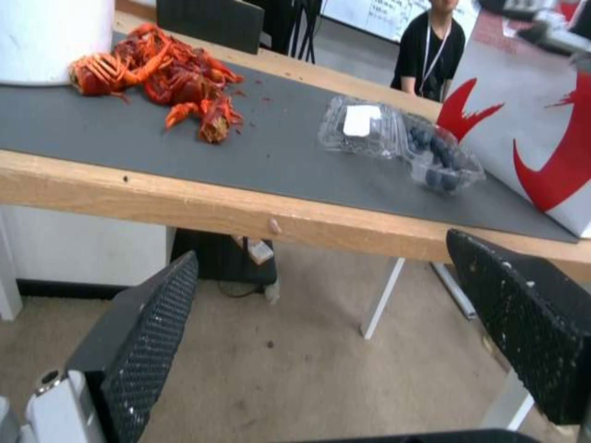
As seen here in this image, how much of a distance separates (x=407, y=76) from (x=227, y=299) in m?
1.54

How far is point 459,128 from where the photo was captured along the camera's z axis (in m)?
0.54

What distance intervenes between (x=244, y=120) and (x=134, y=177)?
17.0 cm

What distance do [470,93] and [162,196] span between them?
53.4 cm

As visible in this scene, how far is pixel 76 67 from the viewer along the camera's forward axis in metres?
0.30

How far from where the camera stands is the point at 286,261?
1.50 m

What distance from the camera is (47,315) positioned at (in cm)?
101.5

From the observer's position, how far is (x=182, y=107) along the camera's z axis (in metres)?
0.33

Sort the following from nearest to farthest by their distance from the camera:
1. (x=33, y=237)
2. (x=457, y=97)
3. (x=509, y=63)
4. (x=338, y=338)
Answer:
(x=509, y=63) < (x=457, y=97) < (x=33, y=237) < (x=338, y=338)

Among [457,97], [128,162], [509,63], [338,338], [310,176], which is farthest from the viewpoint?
[338,338]

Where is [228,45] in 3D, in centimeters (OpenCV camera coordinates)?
(-15.0, -32.2, 69.8)

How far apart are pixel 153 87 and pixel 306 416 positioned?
0.88m

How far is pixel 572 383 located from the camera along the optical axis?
0.07 m

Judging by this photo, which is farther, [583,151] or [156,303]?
[583,151]

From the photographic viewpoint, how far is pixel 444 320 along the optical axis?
1.50m

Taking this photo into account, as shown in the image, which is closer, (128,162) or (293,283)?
(128,162)

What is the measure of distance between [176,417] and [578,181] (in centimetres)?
98.9

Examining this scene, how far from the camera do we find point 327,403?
1022 mm

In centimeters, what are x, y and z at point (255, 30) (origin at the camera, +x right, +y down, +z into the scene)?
(-8.6, -34.6, 69.5)

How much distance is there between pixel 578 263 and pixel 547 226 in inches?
2.53

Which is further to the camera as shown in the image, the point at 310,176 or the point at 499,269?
the point at 310,176

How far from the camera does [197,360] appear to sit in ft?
3.35

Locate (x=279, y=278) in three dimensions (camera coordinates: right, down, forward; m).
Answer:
(-0.061, 0.179, 1.403)
